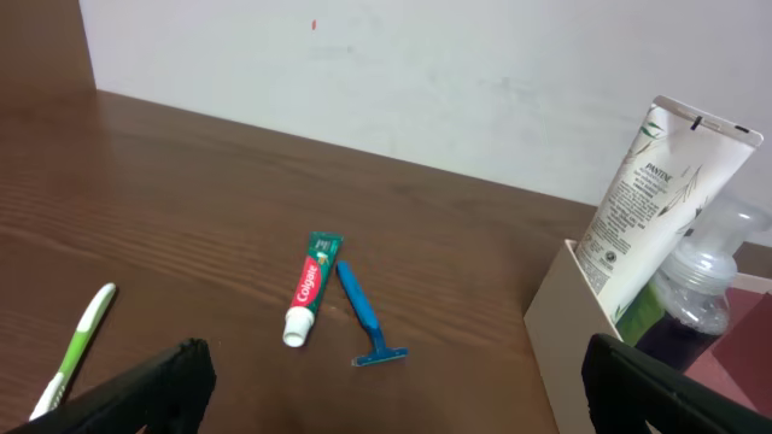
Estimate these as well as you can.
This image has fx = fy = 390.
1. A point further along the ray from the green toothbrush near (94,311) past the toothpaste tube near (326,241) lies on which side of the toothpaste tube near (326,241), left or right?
right
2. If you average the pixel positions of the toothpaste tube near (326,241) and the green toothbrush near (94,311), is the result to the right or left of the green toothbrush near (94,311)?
right
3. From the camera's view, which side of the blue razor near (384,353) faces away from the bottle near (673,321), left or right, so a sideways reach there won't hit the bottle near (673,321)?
left
